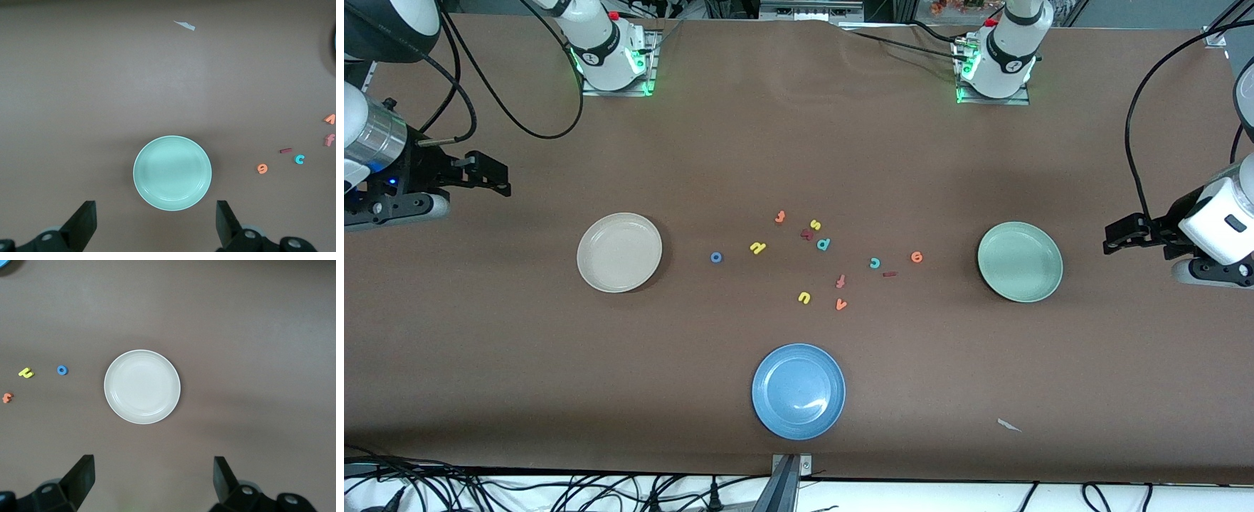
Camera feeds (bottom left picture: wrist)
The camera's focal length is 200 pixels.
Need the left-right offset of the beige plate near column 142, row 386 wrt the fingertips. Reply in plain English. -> The off-center distance of the beige plate near column 142, row 386 from the gripper centerline is 2 in to the left.
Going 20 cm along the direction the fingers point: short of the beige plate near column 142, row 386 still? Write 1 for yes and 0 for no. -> 1
